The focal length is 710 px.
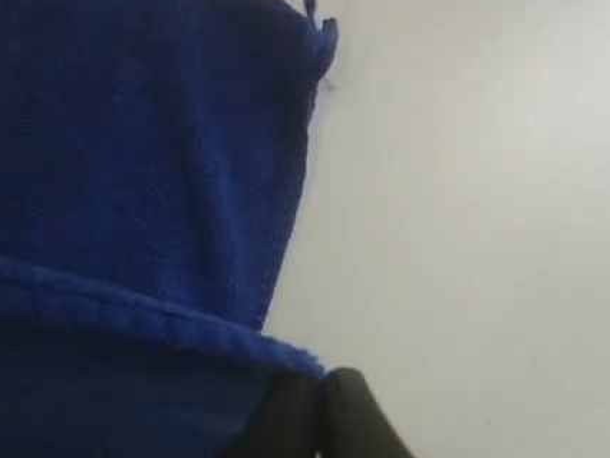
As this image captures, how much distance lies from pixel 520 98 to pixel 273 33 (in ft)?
0.326

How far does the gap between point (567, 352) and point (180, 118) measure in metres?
0.161

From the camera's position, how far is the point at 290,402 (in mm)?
100

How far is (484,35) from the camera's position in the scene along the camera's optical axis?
0.921 ft

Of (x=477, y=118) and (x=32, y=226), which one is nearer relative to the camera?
(x=32, y=226)

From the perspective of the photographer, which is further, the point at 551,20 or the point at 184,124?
the point at 551,20

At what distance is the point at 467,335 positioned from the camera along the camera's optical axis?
9.84 inches

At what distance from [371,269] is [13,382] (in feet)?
0.400

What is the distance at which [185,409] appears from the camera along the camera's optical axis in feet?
0.578

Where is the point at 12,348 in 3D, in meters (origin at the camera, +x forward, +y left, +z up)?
(0.178, 0.073, -0.030)

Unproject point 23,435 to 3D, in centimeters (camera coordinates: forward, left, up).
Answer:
(17.8, 7.0, -5.1)

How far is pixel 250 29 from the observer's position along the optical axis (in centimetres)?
26.1

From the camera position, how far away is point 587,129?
279 mm

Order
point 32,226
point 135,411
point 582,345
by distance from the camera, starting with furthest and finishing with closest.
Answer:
1. point 582,345
2. point 32,226
3. point 135,411

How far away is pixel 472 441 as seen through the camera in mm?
241

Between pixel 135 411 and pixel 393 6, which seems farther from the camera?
pixel 393 6

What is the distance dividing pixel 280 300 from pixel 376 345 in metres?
0.037

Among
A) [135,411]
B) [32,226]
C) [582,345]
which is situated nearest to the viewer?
[135,411]

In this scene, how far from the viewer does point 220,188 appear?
24.2 cm

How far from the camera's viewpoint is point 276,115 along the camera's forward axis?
255 millimetres

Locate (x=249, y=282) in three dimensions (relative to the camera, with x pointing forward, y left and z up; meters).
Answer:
(0.237, 0.019, -0.018)

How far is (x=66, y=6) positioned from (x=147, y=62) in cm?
3.3
